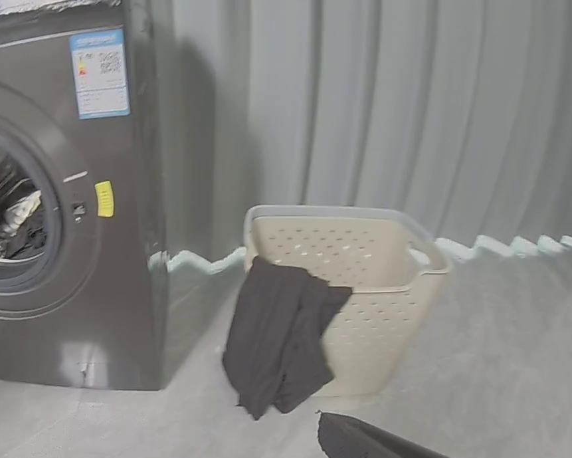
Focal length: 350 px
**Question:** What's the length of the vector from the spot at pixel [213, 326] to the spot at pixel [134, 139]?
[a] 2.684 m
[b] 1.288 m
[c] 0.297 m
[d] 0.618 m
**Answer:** d

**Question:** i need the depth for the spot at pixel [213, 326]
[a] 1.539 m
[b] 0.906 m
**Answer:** b

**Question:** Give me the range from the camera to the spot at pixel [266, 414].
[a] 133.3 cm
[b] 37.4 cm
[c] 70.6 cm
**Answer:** c

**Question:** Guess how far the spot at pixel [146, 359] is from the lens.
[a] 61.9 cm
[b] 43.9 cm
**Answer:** a

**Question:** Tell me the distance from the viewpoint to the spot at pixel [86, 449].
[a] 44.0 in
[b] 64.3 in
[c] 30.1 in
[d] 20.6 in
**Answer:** d

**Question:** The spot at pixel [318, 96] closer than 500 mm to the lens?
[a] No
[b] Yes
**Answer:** a

